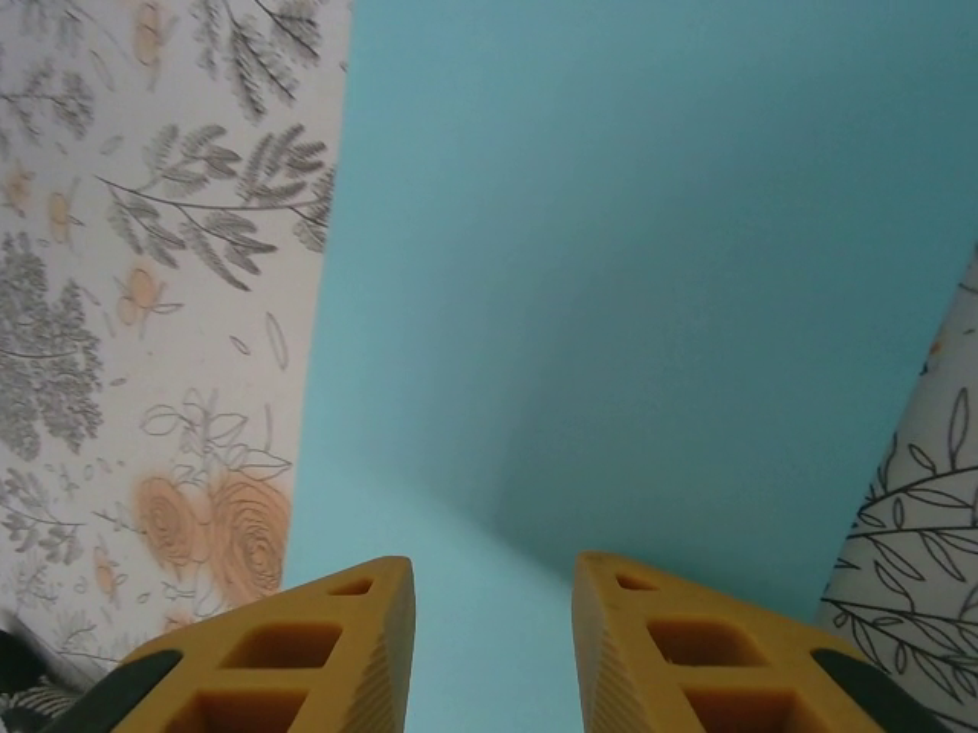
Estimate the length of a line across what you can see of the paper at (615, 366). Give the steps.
Physical size ≈ 10.7 cm
Edges: (310, 366), (920, 366)
Size in the image = 920 - 310 = 610 px
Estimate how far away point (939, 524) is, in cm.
7.3
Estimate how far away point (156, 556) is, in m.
0.180
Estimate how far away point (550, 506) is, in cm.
10.2
